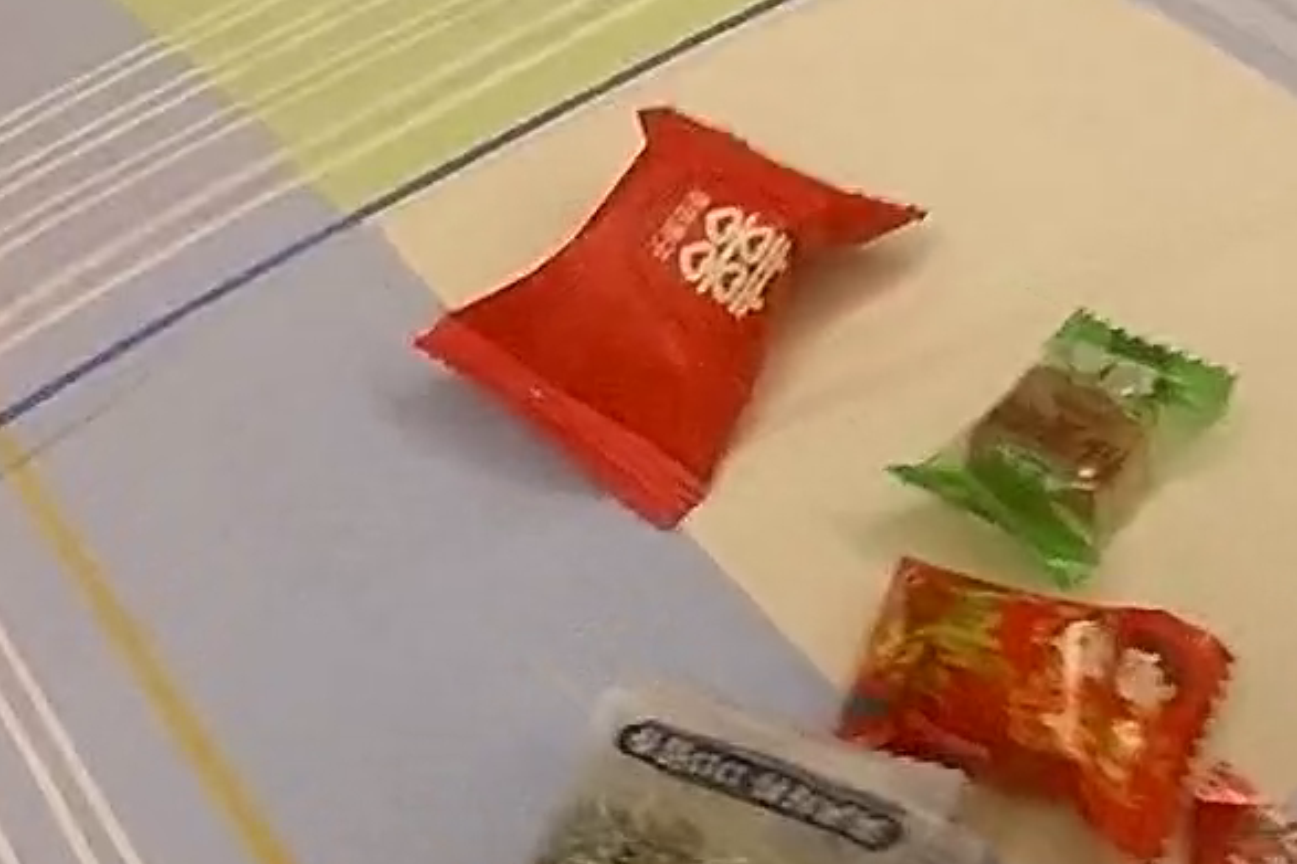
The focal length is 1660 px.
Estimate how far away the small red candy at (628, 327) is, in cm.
24.5
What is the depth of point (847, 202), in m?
0.239
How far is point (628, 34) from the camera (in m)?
0.298
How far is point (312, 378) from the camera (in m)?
0.250
